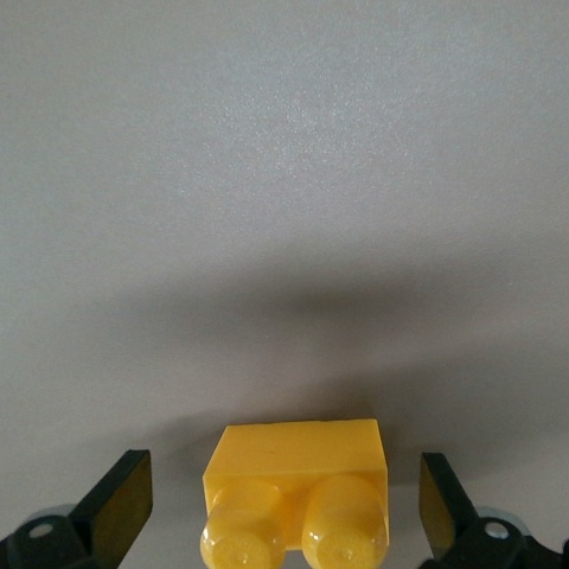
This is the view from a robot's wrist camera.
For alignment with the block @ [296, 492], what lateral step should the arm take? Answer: right: 4 millimeters
